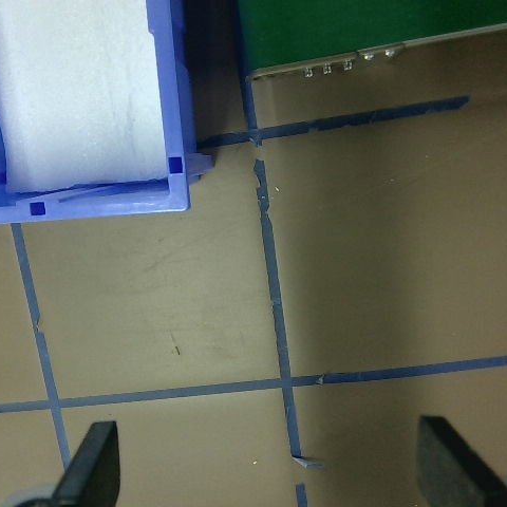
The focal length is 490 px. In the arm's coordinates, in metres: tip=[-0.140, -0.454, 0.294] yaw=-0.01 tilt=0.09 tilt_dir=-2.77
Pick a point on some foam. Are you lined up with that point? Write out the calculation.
Foam: pixel (71, 63)
Spot straight below the gripper: (269, 269)
Gap right in the picture ≈ -0.158 m
Gap up in the picture ≈ 0.179 m
Picture right, in the arm's axes = (cos(yaw), sin(yaw)) = (cos(-0.01), sin(-0.01)) = (1.000, -0.010)
Picture up, in the arm's axes = (-sin(yaw), cos(yaw)) = (0.010, 1.000)
Move = gap right × picture right + gap up × picture up = -0.158 × (1.000, -0.010) + 0.179 × (0.010, 1.000) = (-0.156, 0.181) m
Goal = tip + move = (-0.140, -0.454) + (-0.156, 0.181) = (-0.296, -0.273) m
Length of the move = √((-0.156)² + 0.181²) = 0.239 m
Lined up (within 0.02 m)? 0.239 ≥ 0.02, so no
